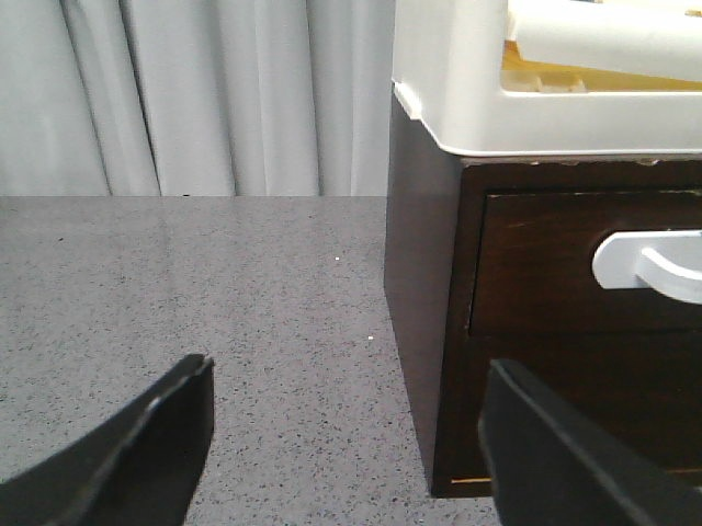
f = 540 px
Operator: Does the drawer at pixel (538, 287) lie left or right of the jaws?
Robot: right
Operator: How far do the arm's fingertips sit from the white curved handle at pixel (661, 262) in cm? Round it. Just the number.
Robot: 19
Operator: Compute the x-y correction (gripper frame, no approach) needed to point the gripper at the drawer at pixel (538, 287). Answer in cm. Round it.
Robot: 10 to the right and 4 down
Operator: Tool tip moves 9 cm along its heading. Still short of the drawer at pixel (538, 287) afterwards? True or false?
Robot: True.
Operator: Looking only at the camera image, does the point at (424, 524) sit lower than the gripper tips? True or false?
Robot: True.
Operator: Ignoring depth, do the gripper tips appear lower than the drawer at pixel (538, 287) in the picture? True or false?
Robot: True.
